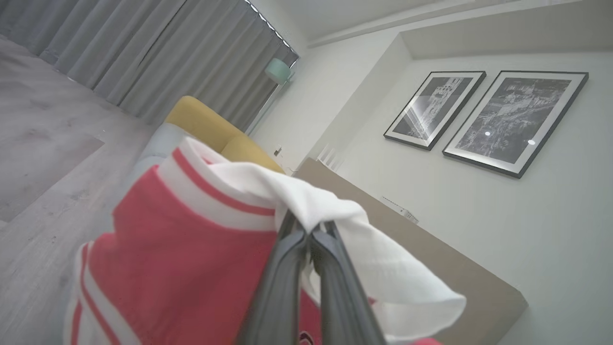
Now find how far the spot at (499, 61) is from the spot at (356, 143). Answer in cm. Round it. 110
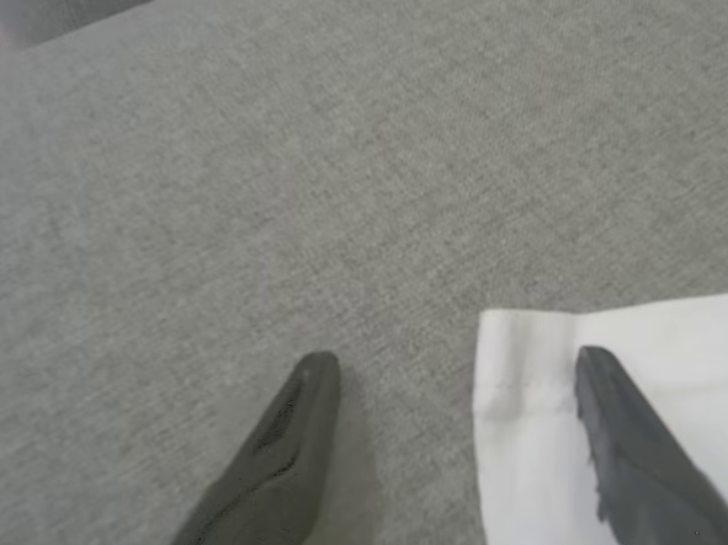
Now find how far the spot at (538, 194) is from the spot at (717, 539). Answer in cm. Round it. 7
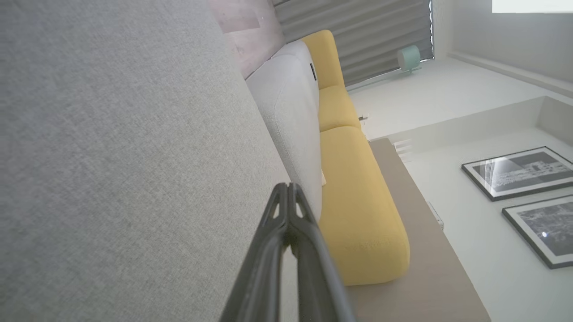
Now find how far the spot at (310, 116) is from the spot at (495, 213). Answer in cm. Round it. 135
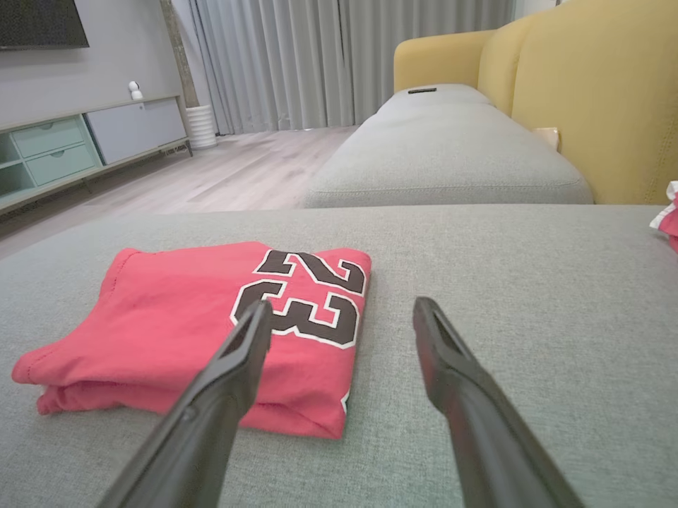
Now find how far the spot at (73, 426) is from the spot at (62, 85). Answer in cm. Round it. 305
